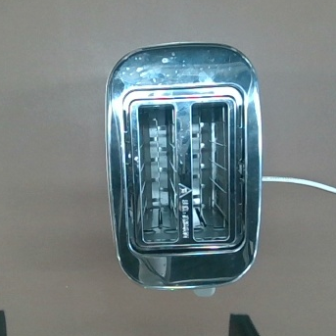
The chrome-topped toaster near (181, 164) length?
My estimate is 247 mm.

From this vantage point, how far off is the chrome-topped toaster near (181, 164)?
Looks like 379 mm.

Wider than 300 mm? I mean the chrome-topped toaster near (181, 164). Return a boolean.
false

